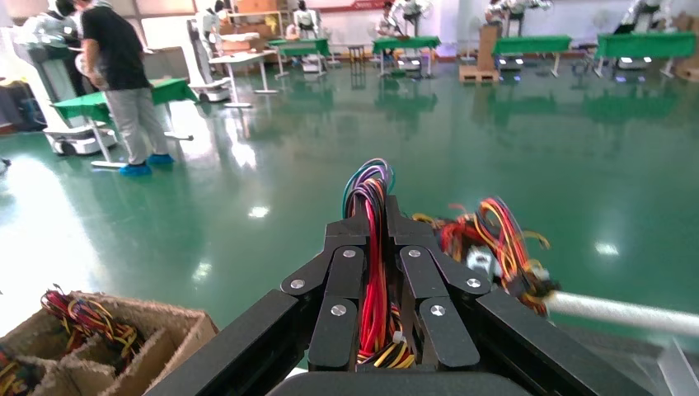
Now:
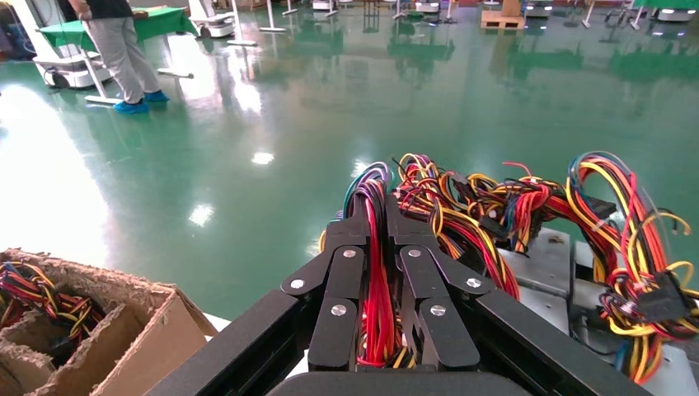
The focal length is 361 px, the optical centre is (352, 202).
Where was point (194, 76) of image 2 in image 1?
[193, 138]
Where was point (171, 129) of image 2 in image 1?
[174, 189]
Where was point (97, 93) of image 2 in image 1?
[103, 158]
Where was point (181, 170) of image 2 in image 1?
[183, 226]
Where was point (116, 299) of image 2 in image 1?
[157, 325]
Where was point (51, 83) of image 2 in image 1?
[59, 151]
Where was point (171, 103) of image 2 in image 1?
[174, 164]
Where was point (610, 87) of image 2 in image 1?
[581, 129]
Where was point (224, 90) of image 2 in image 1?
[222, 149]
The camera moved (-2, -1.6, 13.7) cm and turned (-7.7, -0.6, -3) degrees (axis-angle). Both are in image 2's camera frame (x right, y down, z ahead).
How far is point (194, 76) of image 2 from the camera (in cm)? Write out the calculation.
Match in image 1: (193, 138)
Lens distortion: small
Without the rotation = (193, 138) rotated by (7.7, 0.6, 3) degrees = (197, 78)
Disparity in x = 197 - 194 = 3 px, too small to triangulate
Depth ≈ 406.9 cm
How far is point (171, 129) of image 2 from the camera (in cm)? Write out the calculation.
Match in image 1: (174, 189)
Lens distortion: small
Without the rotation = (174, 189) rotated by (7.7, 0.6, 3) degrees = (178, 131)
Disparity in x = 178 - 171 = 7 px, too small to triangulate
Depth ≈ 296.5 cm
